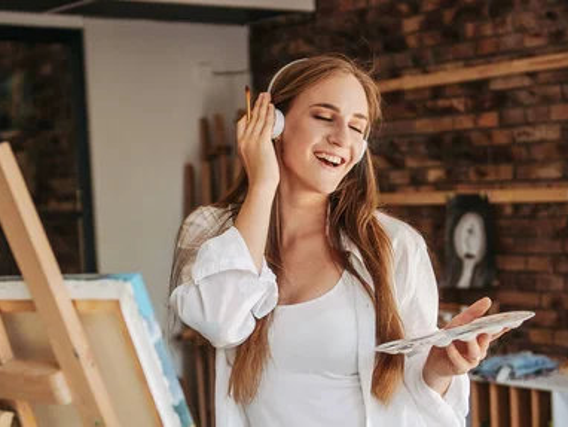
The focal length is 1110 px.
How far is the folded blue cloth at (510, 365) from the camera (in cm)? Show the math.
Edges: (472, 373), (555, 360)
Actual span: about 29.6 cm
Apparent span = sqrt((555 - 472)^2 + (373 - 360)^2) = 84 px
Distance = focal length * actual span / apparent span = 1110 * 29.6 / 84 = 391.1 cm
